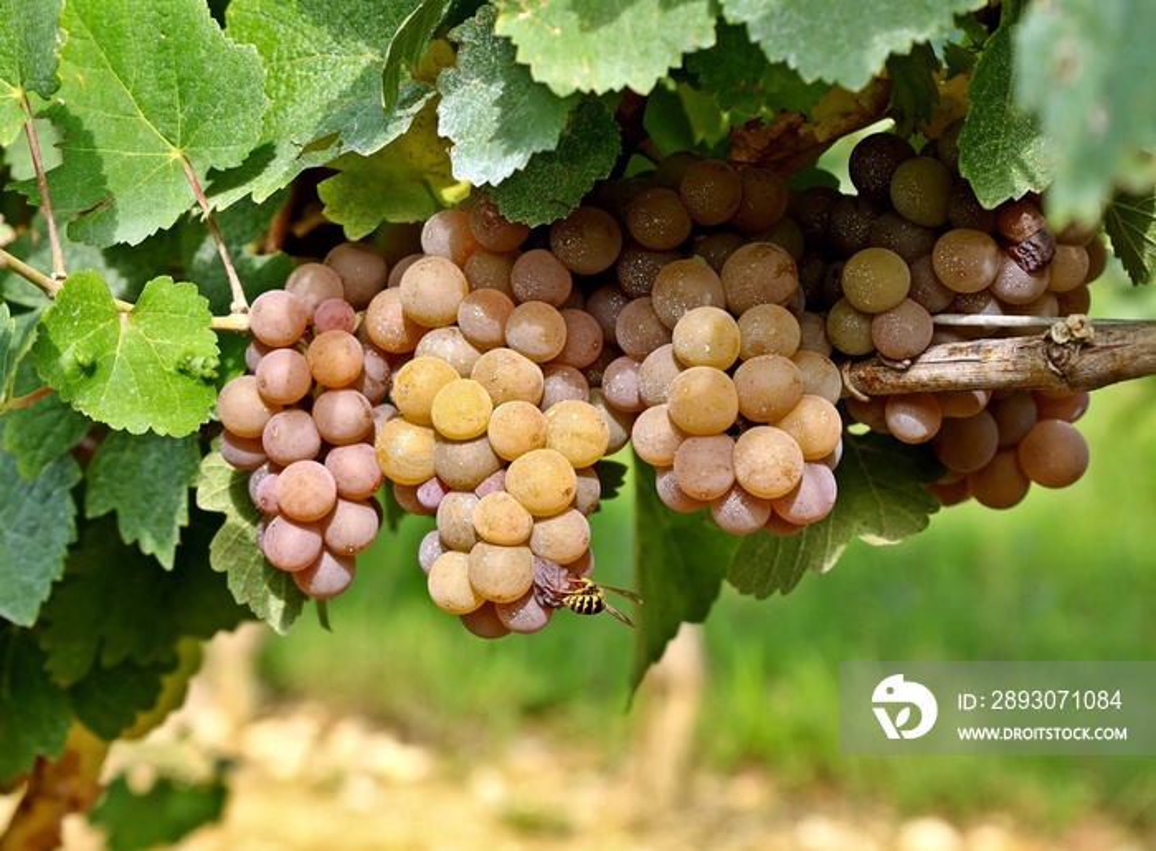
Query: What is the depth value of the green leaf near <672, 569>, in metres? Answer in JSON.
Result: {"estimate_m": 0.493}
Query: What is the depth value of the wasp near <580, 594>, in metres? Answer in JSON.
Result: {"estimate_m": 0.370}
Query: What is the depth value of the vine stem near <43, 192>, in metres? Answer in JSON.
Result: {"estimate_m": 0.388}
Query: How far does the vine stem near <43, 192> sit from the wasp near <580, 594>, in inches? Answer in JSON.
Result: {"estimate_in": 5.3}
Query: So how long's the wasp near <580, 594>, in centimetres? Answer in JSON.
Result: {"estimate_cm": 2.0}
